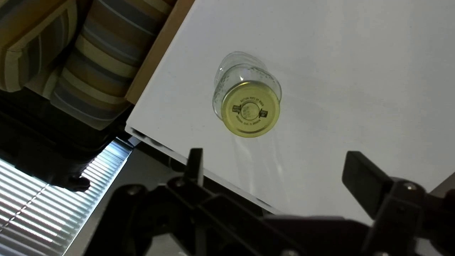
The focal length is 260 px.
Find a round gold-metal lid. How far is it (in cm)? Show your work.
Position in the image: (250, 107)
Opposite edges: (226, 127), (273, 92)
Size in the image = √((273 - 226)² + (127 - 92)²) = 59 px
True size ≈ 6.5 cm
Depth = focal length · true size / size in the image = 260 · 6.5 / 59 = 28.6 cm
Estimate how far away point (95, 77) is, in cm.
49.9
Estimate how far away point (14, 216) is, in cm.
69.9
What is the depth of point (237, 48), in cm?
43.8
